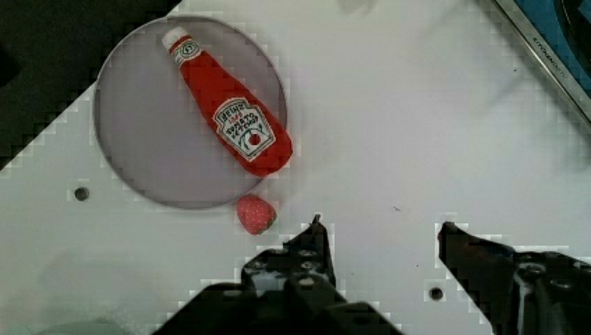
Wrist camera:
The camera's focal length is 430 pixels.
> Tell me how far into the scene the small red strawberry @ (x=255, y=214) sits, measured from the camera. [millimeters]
~517 mm
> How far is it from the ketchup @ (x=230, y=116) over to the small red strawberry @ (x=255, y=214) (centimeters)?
~12.1 cm
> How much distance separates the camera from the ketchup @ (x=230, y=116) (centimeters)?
~48.8 cm
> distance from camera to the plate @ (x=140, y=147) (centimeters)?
~54.4 cm
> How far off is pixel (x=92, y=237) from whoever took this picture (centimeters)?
~54.8 cm
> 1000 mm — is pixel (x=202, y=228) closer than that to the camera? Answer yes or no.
yes
